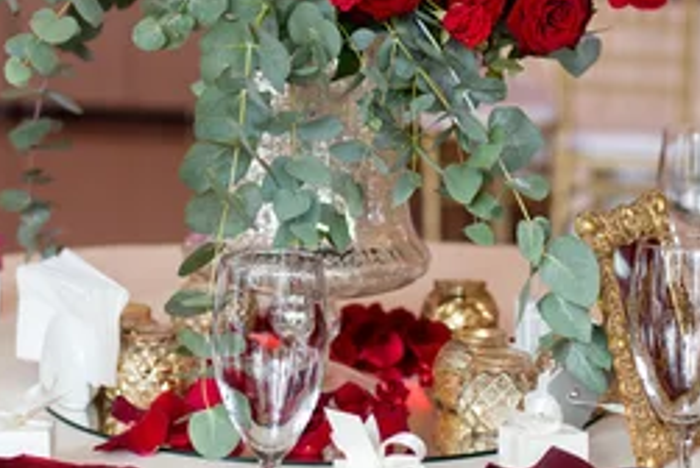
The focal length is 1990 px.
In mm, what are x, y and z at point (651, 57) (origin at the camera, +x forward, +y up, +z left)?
(5114, 455, -775)

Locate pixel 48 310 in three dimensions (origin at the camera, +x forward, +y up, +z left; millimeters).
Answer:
(1640, -63, 247)

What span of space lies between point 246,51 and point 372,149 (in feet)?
0.48

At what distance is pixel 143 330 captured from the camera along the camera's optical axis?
5.34 feet

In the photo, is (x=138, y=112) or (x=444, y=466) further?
(x=138, y=112)

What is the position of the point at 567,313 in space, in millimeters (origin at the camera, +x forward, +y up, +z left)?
(1432, -57, -156)

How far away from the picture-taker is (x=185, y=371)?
1593mm

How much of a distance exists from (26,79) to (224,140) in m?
0.24

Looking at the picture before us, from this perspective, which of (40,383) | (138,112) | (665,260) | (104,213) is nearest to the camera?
(665,260)

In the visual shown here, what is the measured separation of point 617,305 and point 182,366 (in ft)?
1.18

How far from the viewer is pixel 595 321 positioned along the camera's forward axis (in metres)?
1.53

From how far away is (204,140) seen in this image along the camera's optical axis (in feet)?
4.79

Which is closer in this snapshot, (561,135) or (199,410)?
(199,410)

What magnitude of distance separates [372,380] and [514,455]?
1.13 feet

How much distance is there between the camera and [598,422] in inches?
63.7

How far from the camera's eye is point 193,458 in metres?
1.48

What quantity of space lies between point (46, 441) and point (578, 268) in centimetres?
40

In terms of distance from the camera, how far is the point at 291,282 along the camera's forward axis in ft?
3.96

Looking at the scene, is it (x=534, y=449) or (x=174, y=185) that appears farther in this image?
(x=174, y=185)

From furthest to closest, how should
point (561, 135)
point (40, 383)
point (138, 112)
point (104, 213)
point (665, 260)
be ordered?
point (138, 112), point (104, 213), point (561, 135), point (40, 383), point (665, 260)

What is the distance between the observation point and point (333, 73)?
1.53 metres

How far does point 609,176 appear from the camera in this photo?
19.7 ft

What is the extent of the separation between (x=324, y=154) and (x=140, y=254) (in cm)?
85
